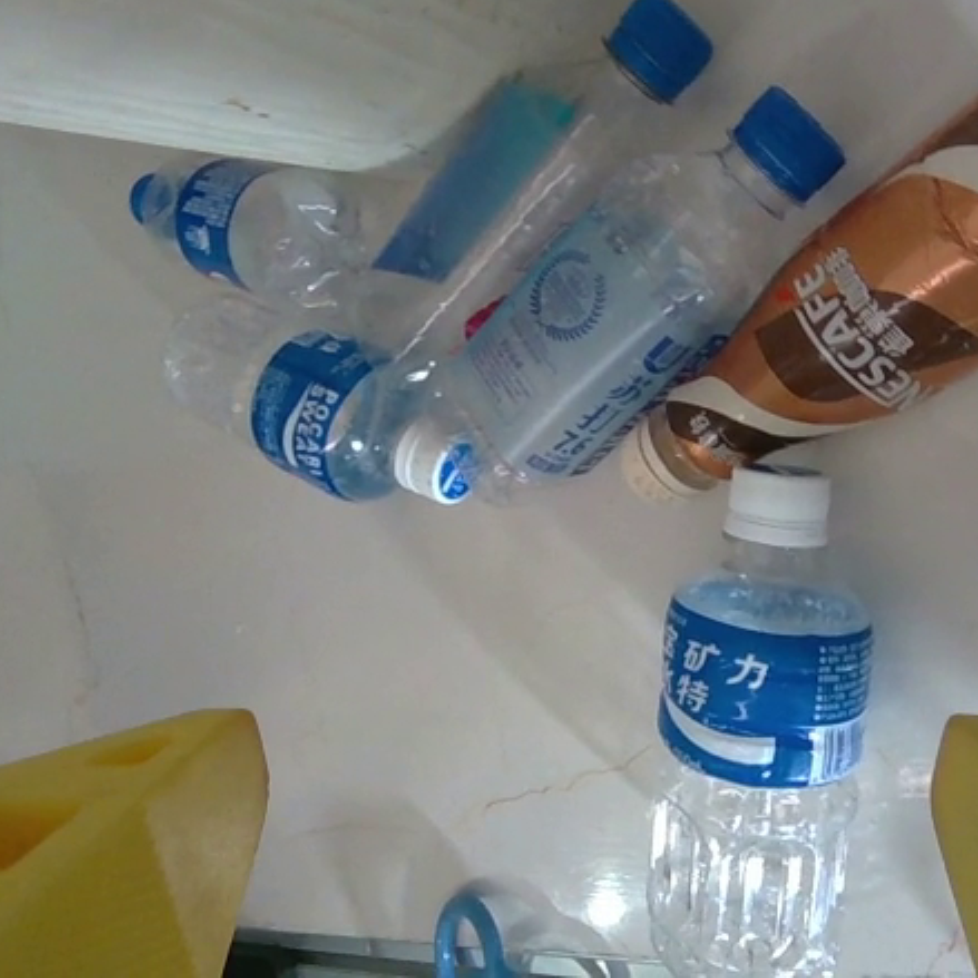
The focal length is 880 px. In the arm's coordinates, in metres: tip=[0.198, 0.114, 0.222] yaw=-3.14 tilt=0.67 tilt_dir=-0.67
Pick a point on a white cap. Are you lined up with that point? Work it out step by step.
White cap: at (780, 506)
Where the gripper would land if lowered vertically: (953, 515)
Offset right in the picture ≈ -0.040 m
Offset up in the picture ≈ 0.005 m
Picture right, in the arm's axes = (cos(yaw), sin(yaw)) = (cos(-3.14), sin(-3.14)) = (-1.000, -0.002)
Picture up, in the arm's axes = (-sin(yaw), cos(yaw)) = (0.002, -1.000)
Move = offset right × picture right + offset up × picture up = -0.040 × (-1.000, -0.002) + 0.005 × (0.002, -1.000) = (0.040, -0.005) m
Goal = tip + move = (0.198, 0.114) + (0.040, -0.005) = (0.238, 0.109) m
Length of the move = √(0.040² + (-0.005)²) = 0.040 m
Lined up (within 0.02 m)? 0.040 ≥ 0.02, so no
